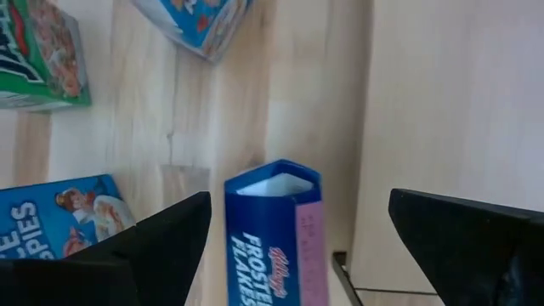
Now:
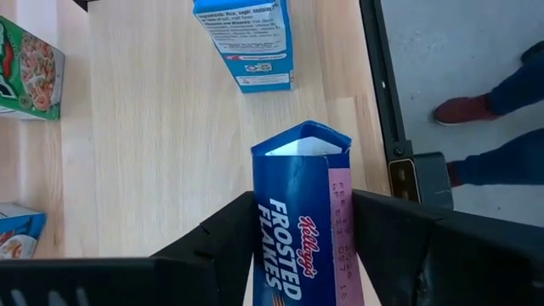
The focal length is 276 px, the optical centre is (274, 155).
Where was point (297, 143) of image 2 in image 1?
moved
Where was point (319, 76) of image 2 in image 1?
out of view
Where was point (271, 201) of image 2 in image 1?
moved
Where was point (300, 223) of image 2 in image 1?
moved
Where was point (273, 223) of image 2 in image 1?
moved
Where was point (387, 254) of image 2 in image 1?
on the gripper
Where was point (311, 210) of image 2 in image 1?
moved
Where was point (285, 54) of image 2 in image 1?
out of view
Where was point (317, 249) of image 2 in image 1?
moved
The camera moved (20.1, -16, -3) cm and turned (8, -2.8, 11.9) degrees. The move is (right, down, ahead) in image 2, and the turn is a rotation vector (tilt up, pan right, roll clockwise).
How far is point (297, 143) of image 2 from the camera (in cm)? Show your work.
Same point in image 1: it moved, so can't triangulate
Depth ≈ 10.1 cm
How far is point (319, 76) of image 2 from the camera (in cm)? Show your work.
Same point in image 1: out of view, so can't triangulate
Depth ≈ 22.9 cm
